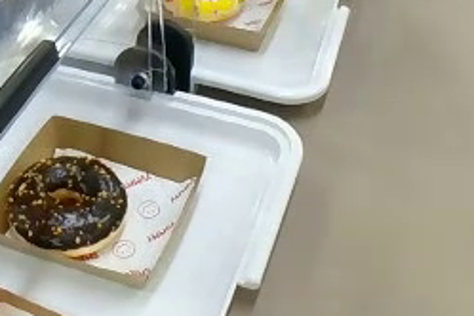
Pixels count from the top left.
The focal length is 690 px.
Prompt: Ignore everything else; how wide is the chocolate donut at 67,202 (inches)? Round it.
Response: 4

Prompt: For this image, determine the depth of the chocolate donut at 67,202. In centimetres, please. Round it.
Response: 52

